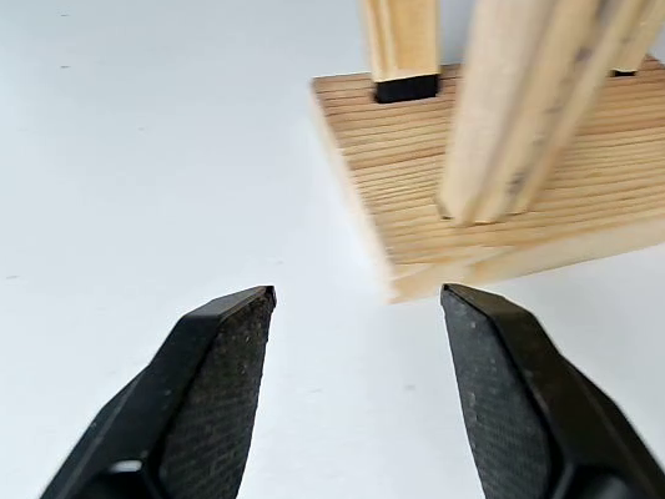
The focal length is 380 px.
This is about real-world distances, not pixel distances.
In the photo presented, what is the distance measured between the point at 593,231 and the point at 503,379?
148 mm

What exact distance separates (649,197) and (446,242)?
0.11m

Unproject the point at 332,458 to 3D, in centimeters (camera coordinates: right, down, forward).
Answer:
(0.0, 7.1, 12.5)

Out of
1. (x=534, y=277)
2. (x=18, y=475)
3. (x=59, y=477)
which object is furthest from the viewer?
(x=534, y=277)

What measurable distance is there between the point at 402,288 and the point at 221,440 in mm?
112

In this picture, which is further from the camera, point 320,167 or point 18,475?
point 320,167

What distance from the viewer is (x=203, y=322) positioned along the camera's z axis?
72 millimetres

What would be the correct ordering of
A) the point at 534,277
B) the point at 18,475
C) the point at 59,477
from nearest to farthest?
the point at 59,477 → the point at 18,475 → the point at 534,277

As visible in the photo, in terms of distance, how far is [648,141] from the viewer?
213mm

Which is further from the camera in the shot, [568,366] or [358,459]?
[358,459]

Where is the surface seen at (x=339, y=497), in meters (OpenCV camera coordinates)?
(0.002, 0.080, 0.118)

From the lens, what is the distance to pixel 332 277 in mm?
171

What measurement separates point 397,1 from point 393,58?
0.03 metres

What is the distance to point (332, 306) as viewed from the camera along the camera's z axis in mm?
162

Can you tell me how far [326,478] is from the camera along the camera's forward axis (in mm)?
121

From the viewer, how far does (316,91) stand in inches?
9.77

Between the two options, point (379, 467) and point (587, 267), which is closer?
point (379, 467)

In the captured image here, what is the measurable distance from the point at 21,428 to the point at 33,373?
2.0cm

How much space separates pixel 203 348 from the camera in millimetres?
65

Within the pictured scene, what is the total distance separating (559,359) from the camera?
0.06m

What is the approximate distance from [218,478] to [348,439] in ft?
0.24

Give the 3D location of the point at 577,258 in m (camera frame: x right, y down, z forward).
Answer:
(0.117, 0.005, 0.178)

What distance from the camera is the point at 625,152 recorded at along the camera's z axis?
206 millimetres
